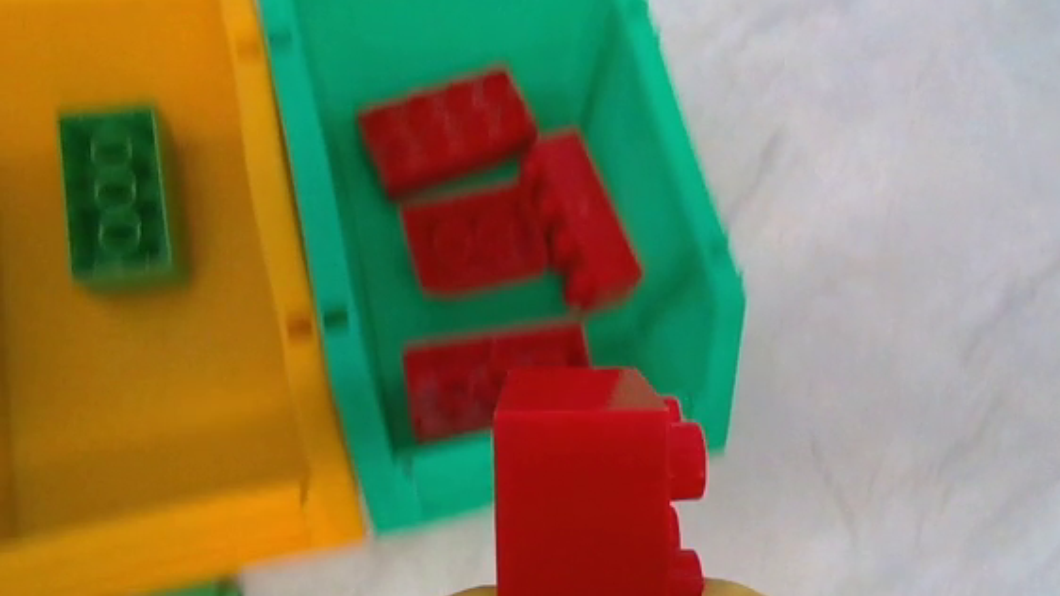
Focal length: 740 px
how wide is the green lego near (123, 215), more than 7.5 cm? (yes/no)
No.
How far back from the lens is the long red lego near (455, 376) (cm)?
25 cm.
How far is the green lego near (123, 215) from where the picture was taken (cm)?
25 cm.
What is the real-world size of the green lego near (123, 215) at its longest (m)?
0.06 m.
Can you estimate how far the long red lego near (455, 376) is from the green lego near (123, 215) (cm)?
13 cm.
